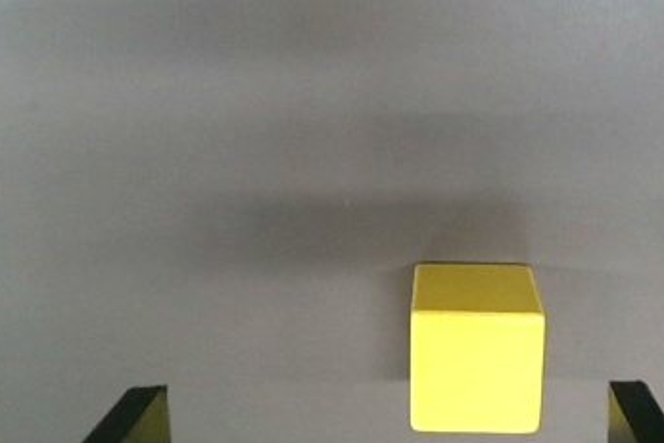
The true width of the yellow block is 48 millimeters.
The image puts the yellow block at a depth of 271 millimeters.
